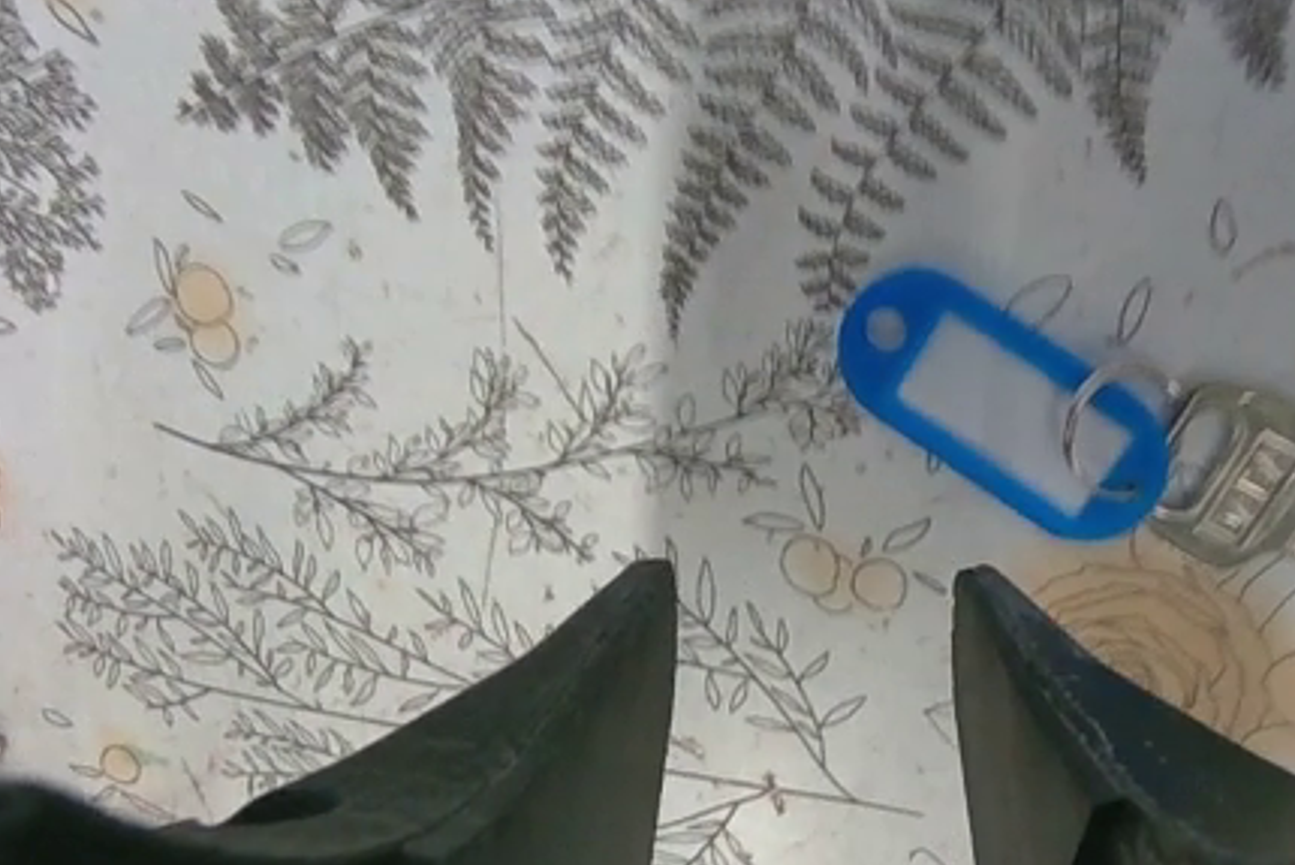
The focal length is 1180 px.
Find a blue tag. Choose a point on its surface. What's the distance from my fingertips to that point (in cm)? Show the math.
Where the fingertips would meet: pixel (812, 592), depth ~ 14.9 cm
Blue tag: pixel (965, 378), depth ~ 16.2 cm
Ahead = object depth - fingertip depth = 16.2 - 14.9 = 1.3 cm
Right of the fingertips ~ 2.1 cm
Down from the fingertips ~ -2.8 cm
Straight-line distance = sqrt(ahead**2 + right**2 + down**2) = sqrt(1.3**2 + 2.1**2 + (-2.8)**2) = 3.7 cm
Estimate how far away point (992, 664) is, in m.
0.112
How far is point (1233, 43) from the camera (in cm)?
14.4
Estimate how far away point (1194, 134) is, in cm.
14.7
